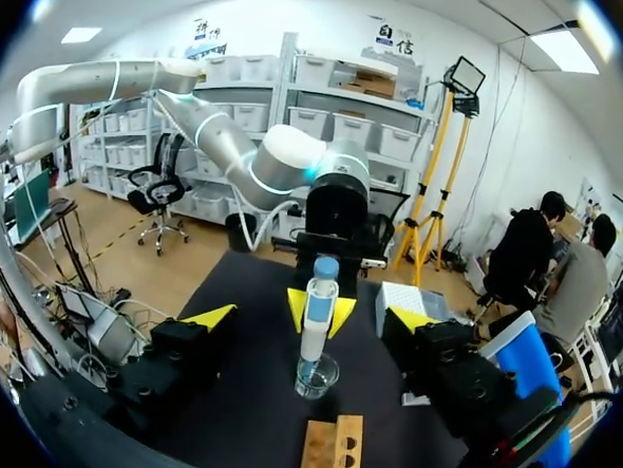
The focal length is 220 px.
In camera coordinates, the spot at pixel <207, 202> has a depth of 1.86 m.
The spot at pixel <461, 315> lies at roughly 1.50 m from the camera.
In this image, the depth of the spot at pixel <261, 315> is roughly 0.47 m.
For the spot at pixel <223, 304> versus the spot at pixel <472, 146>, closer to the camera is the spot at pixel <223, 304>.
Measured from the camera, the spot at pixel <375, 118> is 1.74 m away.
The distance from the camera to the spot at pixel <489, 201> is 1.88 m.
